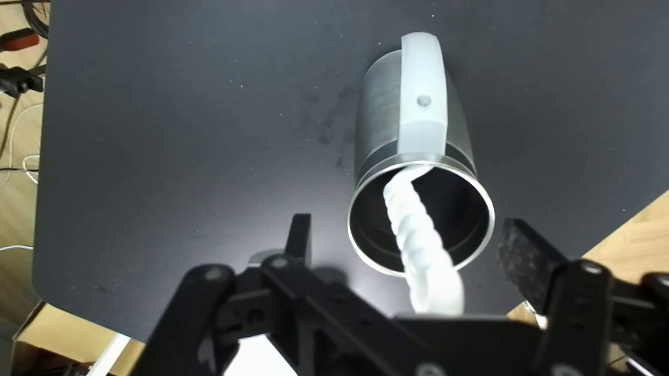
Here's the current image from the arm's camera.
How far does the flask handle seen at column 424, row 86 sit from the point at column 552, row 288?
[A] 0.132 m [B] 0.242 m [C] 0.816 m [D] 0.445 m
[A] 0.132 m
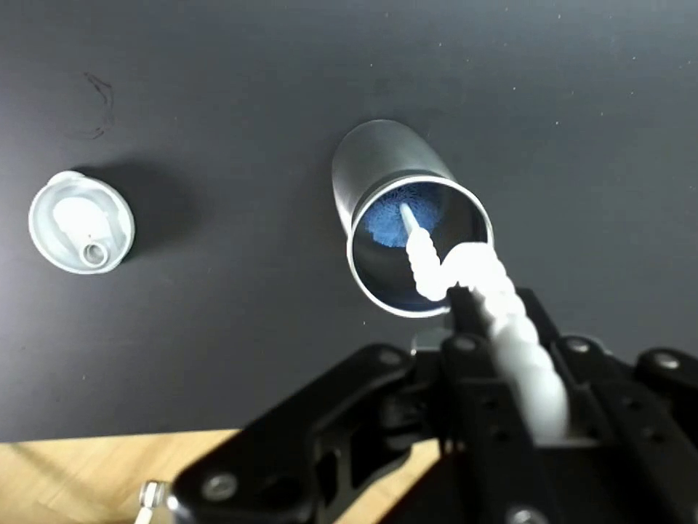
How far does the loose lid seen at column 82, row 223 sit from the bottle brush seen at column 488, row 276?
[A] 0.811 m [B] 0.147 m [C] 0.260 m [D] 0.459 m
[D] 0.459 m
